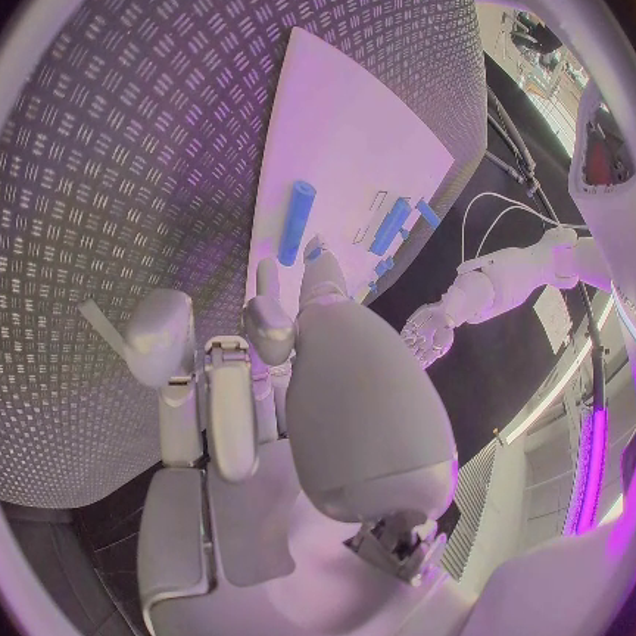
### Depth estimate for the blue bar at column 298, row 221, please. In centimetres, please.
11.9 centimetres.

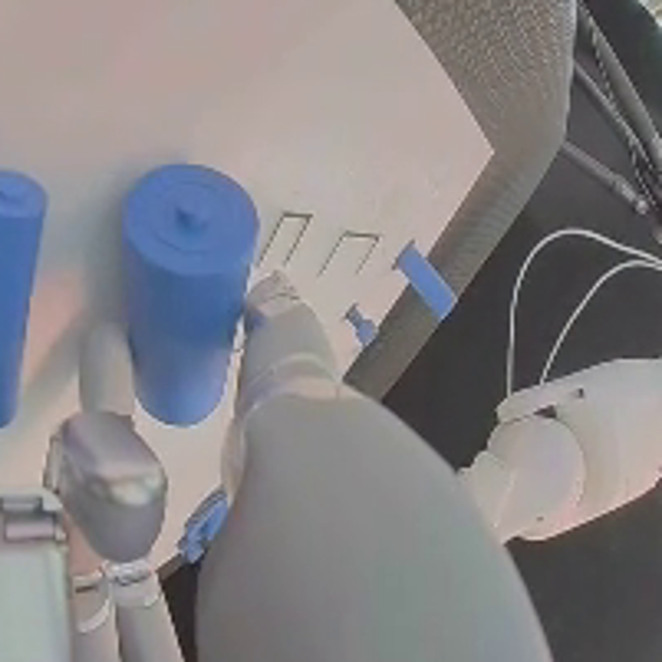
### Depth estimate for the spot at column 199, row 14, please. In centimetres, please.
9.1 centimetres.

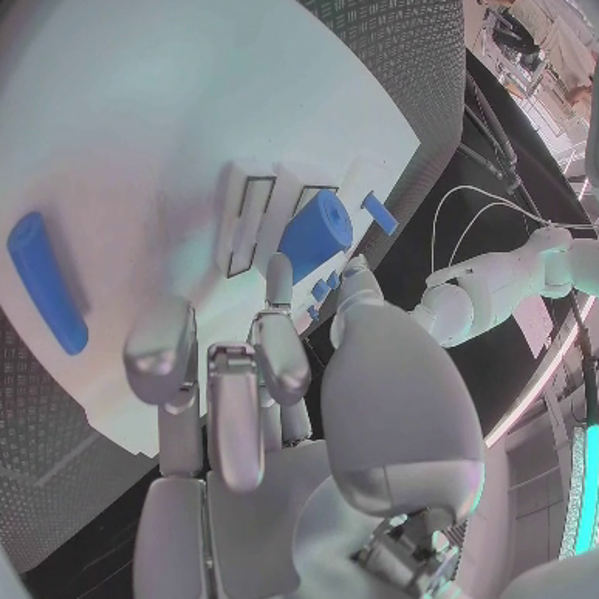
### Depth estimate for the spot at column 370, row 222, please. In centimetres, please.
31.3 centimetres.

